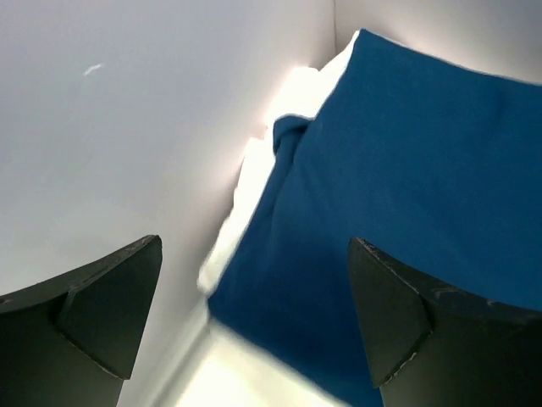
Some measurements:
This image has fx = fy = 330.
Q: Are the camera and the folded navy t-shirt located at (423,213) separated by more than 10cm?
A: yes
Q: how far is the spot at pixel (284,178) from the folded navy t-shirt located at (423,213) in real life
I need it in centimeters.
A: about 9.4cm
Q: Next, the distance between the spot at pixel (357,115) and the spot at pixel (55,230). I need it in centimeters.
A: about 19.9cm
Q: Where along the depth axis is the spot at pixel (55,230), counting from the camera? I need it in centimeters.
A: about 16.0cm
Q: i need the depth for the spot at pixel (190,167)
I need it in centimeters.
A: about 23.0cm
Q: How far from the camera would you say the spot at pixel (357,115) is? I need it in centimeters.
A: about 23.5cm
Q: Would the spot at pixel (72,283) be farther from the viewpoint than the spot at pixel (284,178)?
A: no
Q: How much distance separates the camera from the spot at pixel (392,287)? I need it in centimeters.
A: about 9.5cm
